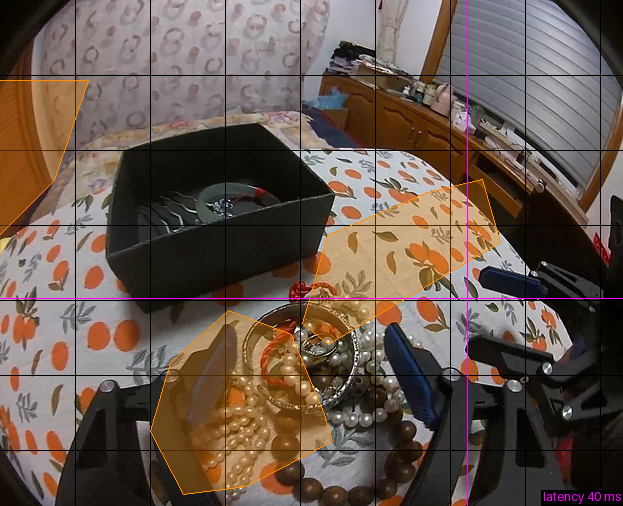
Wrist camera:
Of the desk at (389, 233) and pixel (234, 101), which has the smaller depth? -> desk at (389, 233)
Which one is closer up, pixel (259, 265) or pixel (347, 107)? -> pixel (259, 265)
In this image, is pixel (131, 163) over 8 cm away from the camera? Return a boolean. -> true
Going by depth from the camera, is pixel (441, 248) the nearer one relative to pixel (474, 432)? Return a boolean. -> false
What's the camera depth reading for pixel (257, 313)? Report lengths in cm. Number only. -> 14.0
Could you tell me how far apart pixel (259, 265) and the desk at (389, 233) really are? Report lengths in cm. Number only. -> 12.7
